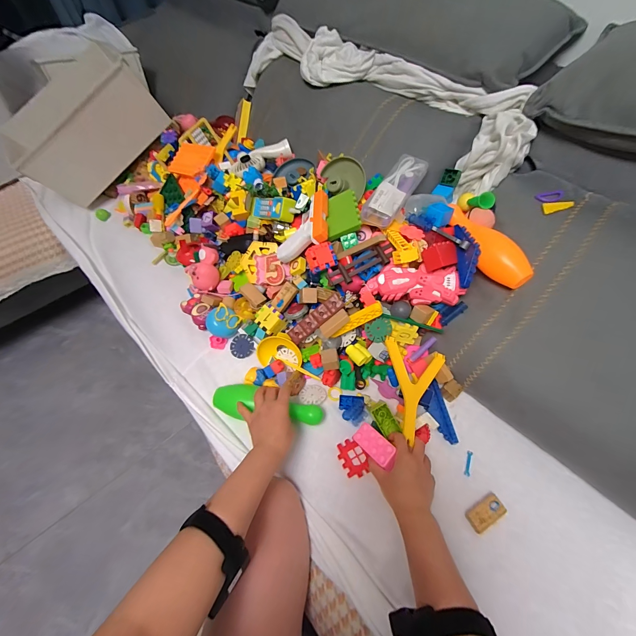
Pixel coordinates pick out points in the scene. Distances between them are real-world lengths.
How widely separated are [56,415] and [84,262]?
55.9 cm

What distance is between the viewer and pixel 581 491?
51.1 centimetres

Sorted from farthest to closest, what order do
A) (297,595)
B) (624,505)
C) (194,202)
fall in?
1. (194,202)
2. (624,505)
3. (297,595)

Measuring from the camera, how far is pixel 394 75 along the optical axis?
0.673 m

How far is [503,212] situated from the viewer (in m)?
0.583

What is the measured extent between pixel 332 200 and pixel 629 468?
0.698 m

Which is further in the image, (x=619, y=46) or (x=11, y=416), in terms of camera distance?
(x=11, y=416)

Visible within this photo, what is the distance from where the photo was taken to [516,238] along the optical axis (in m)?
0.559

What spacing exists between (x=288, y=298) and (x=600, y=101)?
23.71 inches

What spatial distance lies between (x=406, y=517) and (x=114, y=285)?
85.8 centimetres

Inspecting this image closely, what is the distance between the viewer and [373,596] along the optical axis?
0.424 m

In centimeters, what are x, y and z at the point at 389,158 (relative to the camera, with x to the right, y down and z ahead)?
(15.7, -35.0, 66.8)

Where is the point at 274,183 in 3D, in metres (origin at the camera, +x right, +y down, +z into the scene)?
(-0.104, -0.316, 0.715)

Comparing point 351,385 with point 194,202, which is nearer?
point 351,385

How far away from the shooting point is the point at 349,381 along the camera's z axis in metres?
0.591

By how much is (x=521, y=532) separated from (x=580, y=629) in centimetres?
11.9

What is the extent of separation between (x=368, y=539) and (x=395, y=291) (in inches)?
15.97

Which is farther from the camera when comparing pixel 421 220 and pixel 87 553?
pixel 87 553

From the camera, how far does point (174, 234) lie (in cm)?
81.4

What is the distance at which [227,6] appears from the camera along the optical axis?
1018 millimetres

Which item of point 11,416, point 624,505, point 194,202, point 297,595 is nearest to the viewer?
point 297,595

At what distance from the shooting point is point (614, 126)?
18.88 inches

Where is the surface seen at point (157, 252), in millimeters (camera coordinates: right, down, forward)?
(-429, -176, 812)
